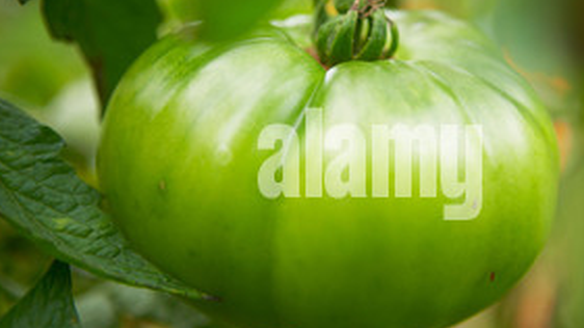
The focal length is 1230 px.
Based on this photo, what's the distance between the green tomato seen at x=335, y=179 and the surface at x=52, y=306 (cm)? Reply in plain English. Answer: The actual distance between the green tomato seen at x=335, y=179 and the surface at x=52, y=306 is close to 5.8 cm.
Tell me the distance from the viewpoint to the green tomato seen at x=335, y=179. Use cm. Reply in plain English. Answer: The distance between the lens and the green tomato seen at x=335, y=179 is 23.7 cm.
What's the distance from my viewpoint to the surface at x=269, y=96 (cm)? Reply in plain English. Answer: The depth at the surface at x=269, y=96 is 24.8 cm.
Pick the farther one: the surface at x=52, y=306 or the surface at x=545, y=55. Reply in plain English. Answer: Between the surface at x=545, y=55 and the surface at x=52, y=306, the one that lies farther from the camera is the surface at x=545, y=55.
